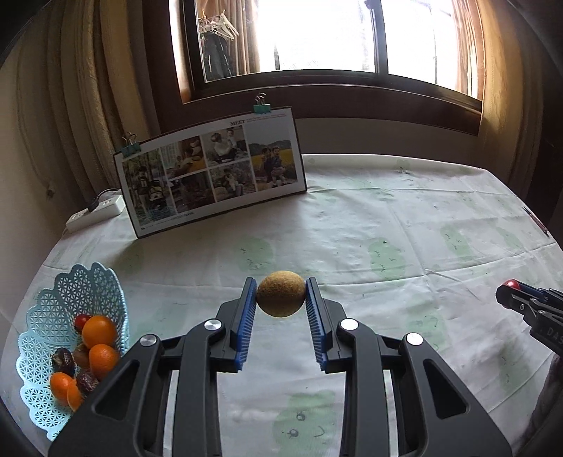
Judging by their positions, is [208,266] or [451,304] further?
[208,266]

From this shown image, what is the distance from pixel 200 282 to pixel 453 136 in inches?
37.16

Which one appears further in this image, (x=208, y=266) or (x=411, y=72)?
(x=411, y=72)

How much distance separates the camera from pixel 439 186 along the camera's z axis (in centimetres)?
33.9

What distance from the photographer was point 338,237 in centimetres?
25.7

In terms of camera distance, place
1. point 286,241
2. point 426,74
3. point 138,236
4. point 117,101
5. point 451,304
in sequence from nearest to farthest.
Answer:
point 451,304
point 286,241
point 138,236
point 117,101
point 426,74

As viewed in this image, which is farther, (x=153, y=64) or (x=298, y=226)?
(x=153, y=64)

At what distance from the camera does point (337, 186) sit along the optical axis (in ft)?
1.158

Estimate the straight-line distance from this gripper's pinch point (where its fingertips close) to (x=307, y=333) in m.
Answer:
0.069

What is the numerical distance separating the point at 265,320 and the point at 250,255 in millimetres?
88

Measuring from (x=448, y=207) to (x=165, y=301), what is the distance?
436mm

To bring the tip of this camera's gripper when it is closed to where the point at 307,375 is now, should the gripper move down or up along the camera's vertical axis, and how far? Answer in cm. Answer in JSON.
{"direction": "down", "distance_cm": 7.7}

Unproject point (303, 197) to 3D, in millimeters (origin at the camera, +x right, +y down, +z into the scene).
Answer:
(38, -52, 338)

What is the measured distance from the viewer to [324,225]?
0.278 metres

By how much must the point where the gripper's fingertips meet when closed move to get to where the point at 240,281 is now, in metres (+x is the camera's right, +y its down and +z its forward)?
(-0.040, 0.019, 0.089)

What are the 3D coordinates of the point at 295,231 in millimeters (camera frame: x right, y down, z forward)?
(20, 2, 274)

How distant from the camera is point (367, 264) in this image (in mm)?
220

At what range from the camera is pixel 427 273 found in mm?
196

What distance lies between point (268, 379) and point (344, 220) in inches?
8.54

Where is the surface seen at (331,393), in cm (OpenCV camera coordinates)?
(3.9, 12.1, 12.3)

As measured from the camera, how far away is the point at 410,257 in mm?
218

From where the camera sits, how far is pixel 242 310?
0.088 meters

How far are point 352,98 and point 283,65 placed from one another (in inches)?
13.67

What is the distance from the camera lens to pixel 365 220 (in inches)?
10.90

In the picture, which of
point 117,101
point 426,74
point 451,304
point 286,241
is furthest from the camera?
point 426,74

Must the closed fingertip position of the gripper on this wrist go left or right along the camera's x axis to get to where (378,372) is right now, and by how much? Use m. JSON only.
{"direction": "right", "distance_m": 0.030}

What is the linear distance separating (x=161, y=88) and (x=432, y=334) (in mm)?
899
